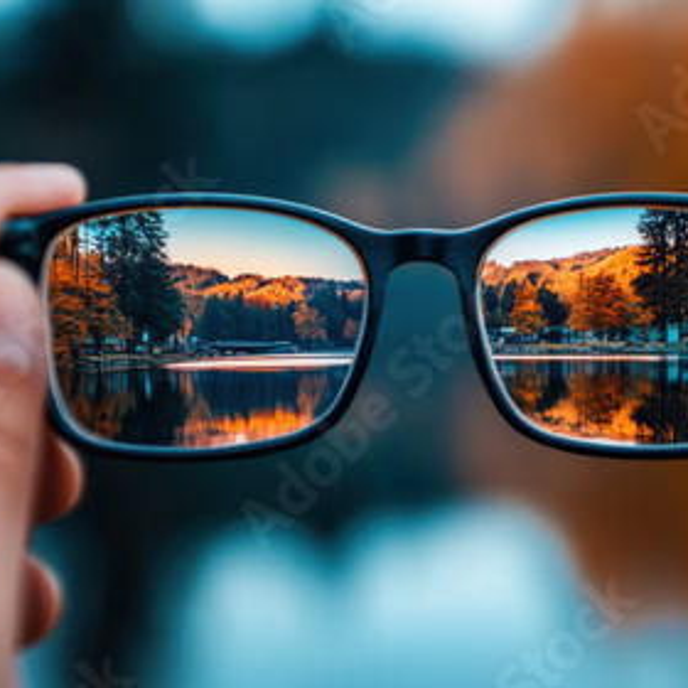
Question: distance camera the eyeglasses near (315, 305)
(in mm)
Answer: 146mm or so.

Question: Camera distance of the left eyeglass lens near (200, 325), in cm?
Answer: 13.9cm or so.

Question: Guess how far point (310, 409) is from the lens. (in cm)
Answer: Its depth is about 14.9cm.

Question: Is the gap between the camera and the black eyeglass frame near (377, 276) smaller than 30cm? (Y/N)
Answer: Y

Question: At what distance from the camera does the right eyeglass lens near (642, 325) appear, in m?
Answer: Estimated at 0.145m.

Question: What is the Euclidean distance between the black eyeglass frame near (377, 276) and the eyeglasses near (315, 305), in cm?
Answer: It's about 1.2cm.

